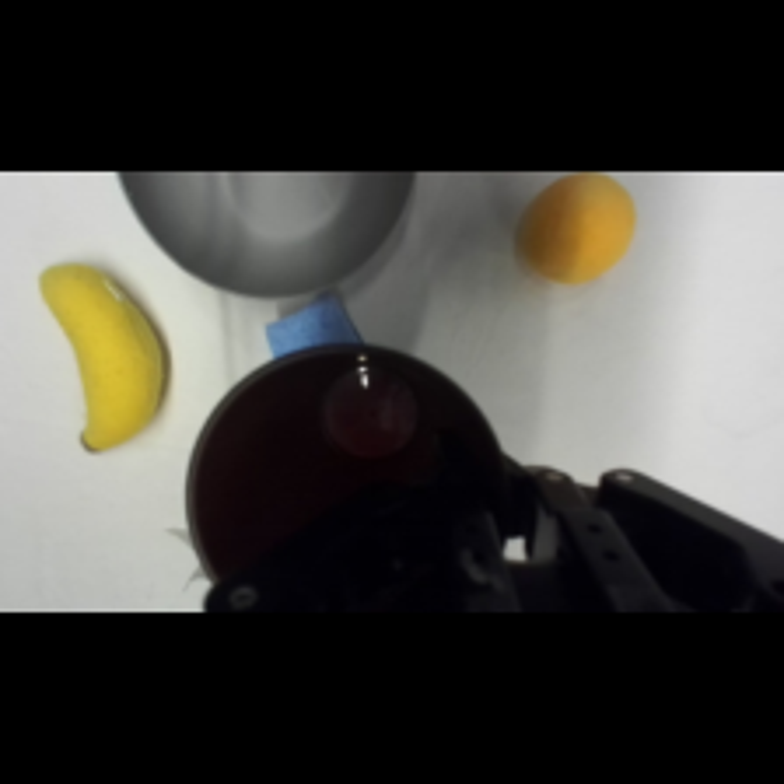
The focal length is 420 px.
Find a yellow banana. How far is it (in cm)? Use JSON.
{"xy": [110, 355], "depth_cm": 28.9}
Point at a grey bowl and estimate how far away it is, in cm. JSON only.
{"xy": [264, 229], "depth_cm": 30.2}
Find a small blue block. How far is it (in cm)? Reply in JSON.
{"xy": [316, 327], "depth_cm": 27.9}
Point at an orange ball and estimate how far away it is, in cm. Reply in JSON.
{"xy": [575, 229], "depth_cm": 25.8}
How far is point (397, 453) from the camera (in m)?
0.209
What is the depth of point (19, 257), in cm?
31.7
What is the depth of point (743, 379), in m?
0.329
